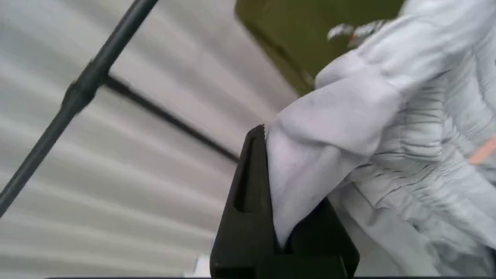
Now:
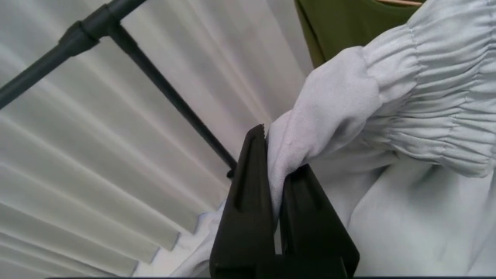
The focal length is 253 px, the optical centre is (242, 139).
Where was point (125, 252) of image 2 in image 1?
[168, 268]
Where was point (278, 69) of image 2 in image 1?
[260, 58]
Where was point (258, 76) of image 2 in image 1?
[243, 70]
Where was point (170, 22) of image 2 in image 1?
[145, 46]
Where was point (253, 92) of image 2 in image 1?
[242, 87]
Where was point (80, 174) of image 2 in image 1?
[106, 210]
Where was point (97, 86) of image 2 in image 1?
[96, 126]
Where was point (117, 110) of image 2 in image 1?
[121, 142]
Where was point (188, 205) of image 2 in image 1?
[213, 209]
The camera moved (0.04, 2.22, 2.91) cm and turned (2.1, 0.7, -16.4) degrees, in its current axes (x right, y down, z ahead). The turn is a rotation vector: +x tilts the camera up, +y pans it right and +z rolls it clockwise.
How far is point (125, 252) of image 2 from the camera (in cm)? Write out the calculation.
Match in image 1: (168, 268)
Lens distortion: small
Corrected for the turn = (168, 268) rotated by (-2.1, -0.7, 16.4) degrees = (128, 253)
Disparity in x = 128 - 125 = 3 px, too small to triangulate
Estimated depth: about 141.4 cm
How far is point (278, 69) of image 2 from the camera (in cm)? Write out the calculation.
Match in image 1: (260, 58)
Lens distortion: small
Corrected for the turn = (260, 58) rotated by (-2.1, -0.7, 16.4) degrees = (277, 76)
Disparity in y = 76 - 69 = 7 px, too small to triangulate
Estimated depth: about 106.2 cm
